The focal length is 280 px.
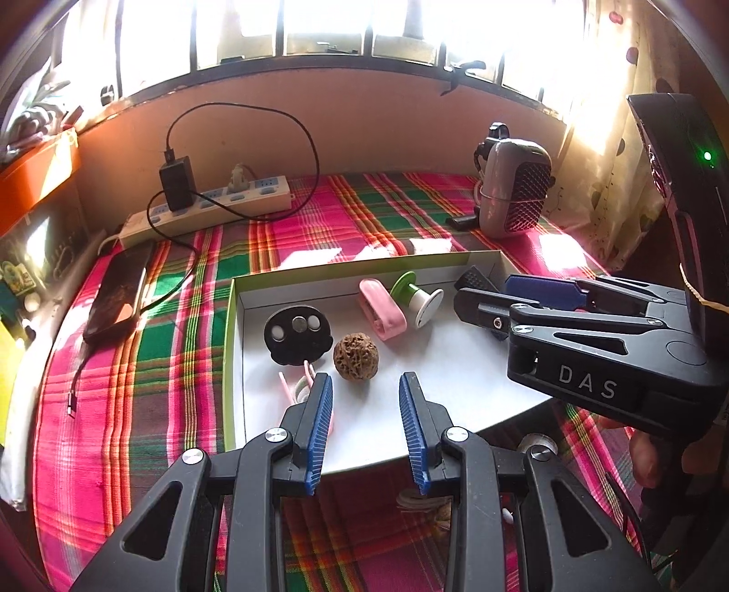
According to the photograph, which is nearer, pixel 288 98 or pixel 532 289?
pixel 532 289

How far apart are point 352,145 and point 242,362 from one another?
1.327 ft

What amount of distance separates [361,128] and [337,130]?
41 millimetres

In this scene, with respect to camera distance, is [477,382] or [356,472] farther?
[477,382]

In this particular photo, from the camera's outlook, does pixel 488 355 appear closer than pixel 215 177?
Yes

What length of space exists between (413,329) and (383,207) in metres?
0.216

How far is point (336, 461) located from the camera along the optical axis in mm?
145

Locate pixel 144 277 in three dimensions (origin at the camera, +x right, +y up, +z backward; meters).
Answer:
(-0.232, 0.034, -0.228)

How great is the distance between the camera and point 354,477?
0.458ft

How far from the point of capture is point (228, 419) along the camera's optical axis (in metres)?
0.127

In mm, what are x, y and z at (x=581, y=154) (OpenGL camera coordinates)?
(551, 394, -471)

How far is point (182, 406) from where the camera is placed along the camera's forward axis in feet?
0.520

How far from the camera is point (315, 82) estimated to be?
12.81 inches

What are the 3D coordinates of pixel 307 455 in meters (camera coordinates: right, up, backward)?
(-0.016, -0.042, -0.072)

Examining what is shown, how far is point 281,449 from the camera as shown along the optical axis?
2.85 inches

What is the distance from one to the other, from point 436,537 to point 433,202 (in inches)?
16.07

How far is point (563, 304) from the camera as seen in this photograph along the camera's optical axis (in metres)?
0.137

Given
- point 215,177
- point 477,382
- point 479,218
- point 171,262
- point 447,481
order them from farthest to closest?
point 215,177, point 479,218, point 171,262, point 477,382, point 447,481

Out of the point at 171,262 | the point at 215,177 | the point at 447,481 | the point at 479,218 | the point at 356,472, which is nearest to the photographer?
the point at 447,481

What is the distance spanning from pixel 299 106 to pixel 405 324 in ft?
1.262

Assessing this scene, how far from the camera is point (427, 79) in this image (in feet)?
1.157

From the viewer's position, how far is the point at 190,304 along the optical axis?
222mm

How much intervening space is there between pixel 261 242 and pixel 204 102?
274 mm
